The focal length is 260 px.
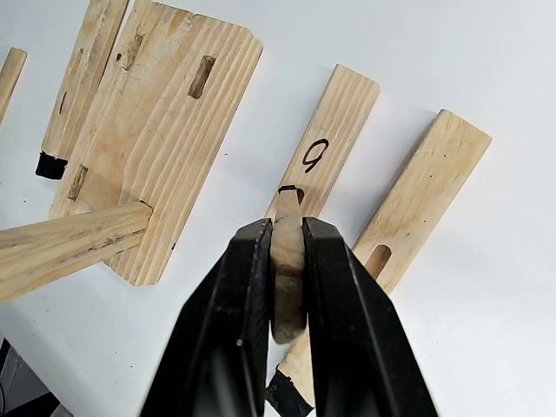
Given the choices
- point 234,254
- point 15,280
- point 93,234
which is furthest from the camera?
point 93,234

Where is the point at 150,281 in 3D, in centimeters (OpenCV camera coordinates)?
(-12.2, 5.9, 24.3)

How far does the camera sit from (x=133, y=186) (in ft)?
0.776

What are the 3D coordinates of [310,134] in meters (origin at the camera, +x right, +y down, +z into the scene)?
(0.020, -0.059, 0.189)

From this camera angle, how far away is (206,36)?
0.218 meters

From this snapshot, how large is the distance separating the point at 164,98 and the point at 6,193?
28.0 centimetres

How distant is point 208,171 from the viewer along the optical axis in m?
0.238

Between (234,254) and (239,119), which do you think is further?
(239,119)

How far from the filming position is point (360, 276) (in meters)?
0.062

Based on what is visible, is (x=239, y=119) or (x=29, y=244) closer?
(x=29, y=244)

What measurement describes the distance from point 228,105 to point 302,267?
0.193 metres

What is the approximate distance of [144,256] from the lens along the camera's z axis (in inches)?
9.13

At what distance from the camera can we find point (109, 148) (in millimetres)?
245

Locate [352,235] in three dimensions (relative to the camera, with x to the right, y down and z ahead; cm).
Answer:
(5.1, 1.4, 19.5)

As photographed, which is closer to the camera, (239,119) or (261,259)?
(261,259)

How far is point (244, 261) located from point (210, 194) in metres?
0.182

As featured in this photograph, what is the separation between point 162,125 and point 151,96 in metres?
0.029

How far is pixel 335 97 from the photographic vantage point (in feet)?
0.612

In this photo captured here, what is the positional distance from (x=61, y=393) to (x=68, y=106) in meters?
0.309

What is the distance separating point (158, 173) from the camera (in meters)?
0.230

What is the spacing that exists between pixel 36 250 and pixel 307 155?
0.596 feet

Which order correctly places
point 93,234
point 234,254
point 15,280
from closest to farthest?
1. point 234,254
2. point 15,280
3. point 93,234

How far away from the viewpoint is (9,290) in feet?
0.490
